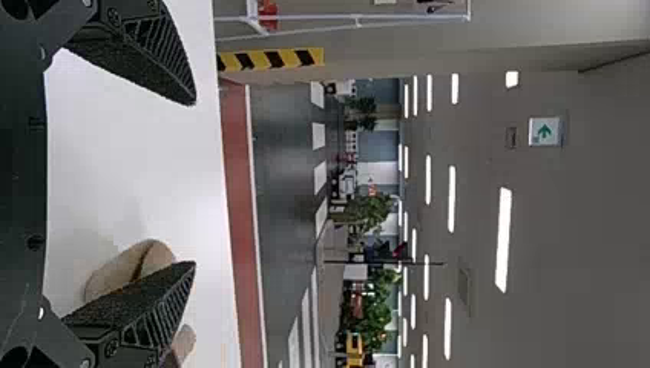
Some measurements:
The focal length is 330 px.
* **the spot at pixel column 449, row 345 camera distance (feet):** 21.0
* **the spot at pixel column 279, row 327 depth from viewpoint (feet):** 13.1
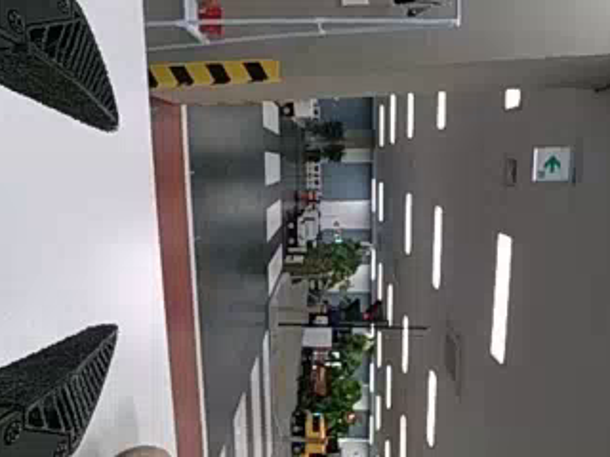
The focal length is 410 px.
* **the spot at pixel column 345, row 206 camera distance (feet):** 36.3
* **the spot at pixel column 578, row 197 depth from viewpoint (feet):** 9.4
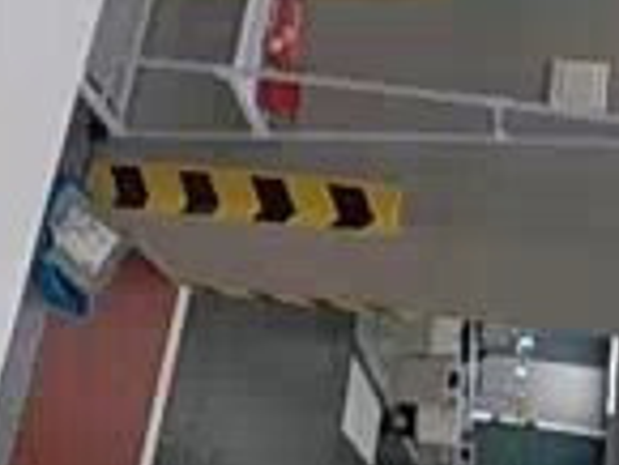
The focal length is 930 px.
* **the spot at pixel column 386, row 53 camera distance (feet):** 7.5
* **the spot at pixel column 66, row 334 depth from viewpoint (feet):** 7.7
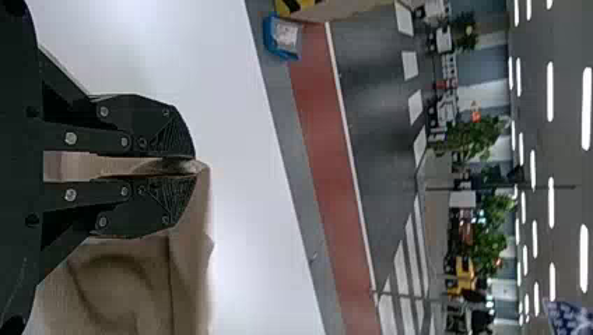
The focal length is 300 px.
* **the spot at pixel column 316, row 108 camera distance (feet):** 8.2
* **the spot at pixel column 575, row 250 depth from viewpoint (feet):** 18.5
